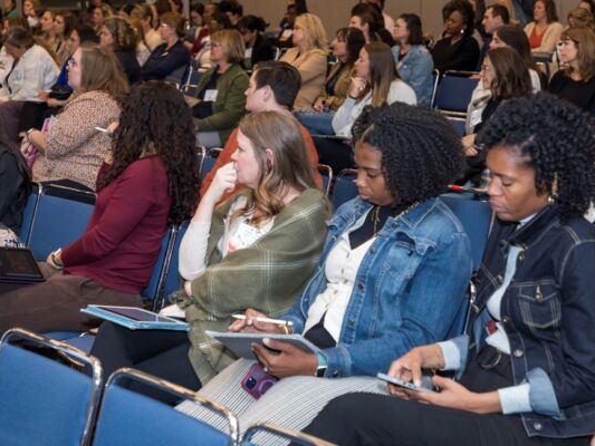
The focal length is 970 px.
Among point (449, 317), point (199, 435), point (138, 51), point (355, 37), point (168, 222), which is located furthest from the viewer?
point (138, 51)

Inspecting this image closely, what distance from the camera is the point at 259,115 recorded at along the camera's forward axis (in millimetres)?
3240

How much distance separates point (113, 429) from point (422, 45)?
655cm

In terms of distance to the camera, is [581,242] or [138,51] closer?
[581,242]

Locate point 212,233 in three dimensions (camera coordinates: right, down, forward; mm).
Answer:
(-297, 37, 3390)

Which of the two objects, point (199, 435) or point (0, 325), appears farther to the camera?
point (0, 325)

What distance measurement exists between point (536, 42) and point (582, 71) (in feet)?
12.4

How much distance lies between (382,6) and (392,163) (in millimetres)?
9650

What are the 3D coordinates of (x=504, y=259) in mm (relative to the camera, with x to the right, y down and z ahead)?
(536, 94, 2514)

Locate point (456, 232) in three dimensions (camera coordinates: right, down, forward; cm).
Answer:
(44, 3, 266)

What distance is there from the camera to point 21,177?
164 inches

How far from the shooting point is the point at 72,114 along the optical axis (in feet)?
15.9

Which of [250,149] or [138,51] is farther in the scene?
[138,51]

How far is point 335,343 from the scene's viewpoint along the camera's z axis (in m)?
2.75

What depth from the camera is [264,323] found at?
2853 millimetres

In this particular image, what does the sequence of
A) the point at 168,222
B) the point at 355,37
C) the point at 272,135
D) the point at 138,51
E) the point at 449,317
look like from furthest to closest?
the point at 138,51, the point at 355,37, the point at 168,222, the point at 272,135, the point at 449,317

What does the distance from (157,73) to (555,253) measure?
776cm

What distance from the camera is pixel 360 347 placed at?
2.62m

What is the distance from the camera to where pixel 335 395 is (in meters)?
2.56

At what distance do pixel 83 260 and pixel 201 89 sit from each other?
12.7 feet

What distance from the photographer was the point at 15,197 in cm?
416

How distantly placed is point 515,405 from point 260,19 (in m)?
9.40

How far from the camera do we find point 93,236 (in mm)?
3609
